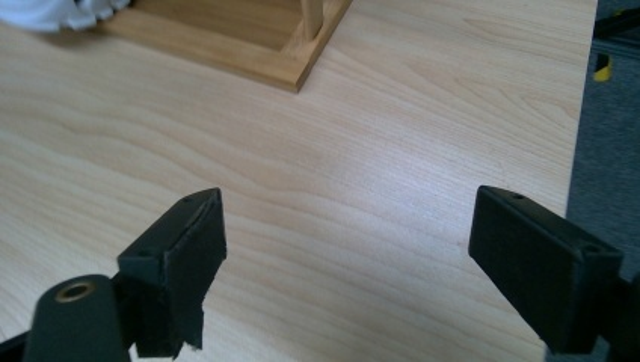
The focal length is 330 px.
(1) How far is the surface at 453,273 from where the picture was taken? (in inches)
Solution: 6.2 in
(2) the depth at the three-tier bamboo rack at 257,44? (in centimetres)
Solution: 22.2 cm
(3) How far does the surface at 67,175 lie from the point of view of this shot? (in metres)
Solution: 0.190 m
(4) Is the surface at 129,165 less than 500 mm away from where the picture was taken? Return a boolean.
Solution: True
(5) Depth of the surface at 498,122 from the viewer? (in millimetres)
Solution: 190 mm
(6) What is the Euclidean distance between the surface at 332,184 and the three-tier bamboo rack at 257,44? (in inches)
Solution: 4.5 in
